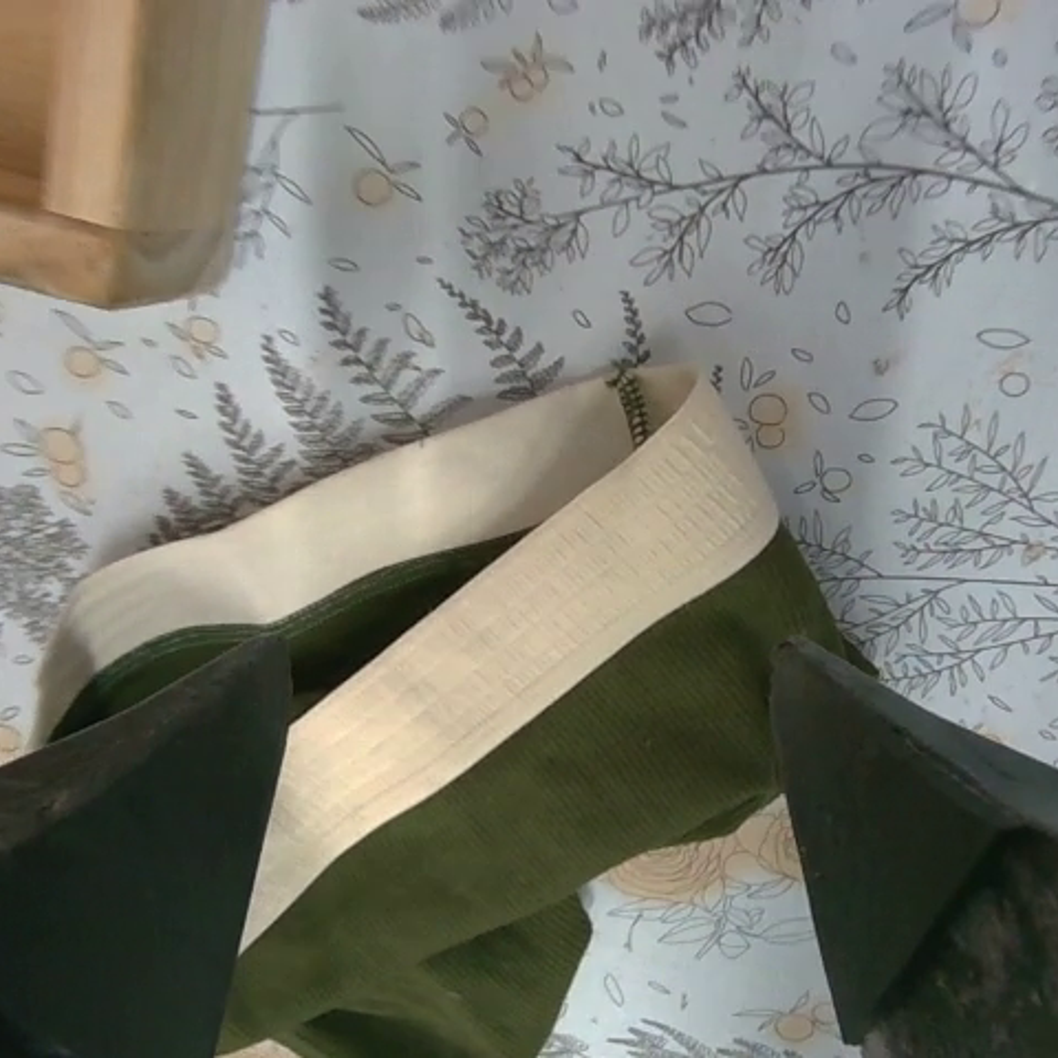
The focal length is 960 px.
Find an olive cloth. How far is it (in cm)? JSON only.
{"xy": [534, 585], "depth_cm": 21.7}
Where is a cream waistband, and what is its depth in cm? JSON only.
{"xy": [651, 516], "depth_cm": 21.0}
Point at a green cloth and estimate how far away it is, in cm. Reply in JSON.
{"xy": [417, 959], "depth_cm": 25.4}
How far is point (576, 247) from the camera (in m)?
0.22
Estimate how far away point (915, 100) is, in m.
0.20
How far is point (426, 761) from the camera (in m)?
0.23
